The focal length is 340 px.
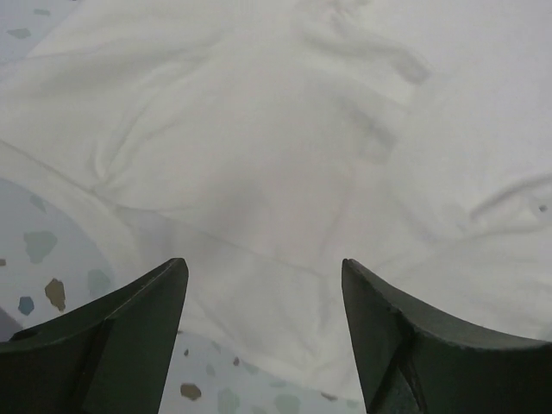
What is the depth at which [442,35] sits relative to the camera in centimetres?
24.6

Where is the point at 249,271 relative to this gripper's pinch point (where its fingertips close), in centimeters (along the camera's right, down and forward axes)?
(-1.7, 2.4, 11.9)

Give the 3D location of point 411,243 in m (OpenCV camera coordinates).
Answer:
(0.105, 0.027, 0.271)

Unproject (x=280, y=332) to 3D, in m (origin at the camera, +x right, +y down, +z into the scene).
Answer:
(-0.001, 0.101, 0.277)

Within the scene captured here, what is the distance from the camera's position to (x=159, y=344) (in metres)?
0.11

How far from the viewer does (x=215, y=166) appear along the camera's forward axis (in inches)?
9.95

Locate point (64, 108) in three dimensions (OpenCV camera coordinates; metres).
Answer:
(-0.157, -0.073, 0.239)

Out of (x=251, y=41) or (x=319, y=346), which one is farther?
(x=319, y=346)

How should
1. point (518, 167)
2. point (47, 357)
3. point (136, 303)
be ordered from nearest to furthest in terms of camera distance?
1. point (47, 357)
2. point (136, 303)
3. point (518, 167)

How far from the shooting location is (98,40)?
0.766ft

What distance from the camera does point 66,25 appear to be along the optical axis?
231mm

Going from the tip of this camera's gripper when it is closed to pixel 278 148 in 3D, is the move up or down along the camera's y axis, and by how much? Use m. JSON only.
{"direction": "up", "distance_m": 0.070}

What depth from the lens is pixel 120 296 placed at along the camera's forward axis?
0.323 feet

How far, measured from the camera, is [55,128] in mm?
241

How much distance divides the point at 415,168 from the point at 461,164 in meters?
0.04

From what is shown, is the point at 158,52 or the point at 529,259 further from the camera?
the point at 529,259

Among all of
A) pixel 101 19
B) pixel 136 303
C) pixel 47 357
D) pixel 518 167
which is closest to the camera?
pixel 47 357

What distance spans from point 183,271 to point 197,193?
119 mm

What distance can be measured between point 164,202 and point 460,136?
0.765ft

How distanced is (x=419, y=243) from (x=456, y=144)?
0.271ft

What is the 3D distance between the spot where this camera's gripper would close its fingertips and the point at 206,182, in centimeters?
12.5

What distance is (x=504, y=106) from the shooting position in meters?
0.26

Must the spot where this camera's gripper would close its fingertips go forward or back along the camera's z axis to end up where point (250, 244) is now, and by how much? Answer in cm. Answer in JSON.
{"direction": "forward", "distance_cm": 11.6}

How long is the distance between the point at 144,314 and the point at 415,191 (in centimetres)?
22.4

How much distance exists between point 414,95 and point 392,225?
0.331 ft

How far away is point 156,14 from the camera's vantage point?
0.23m
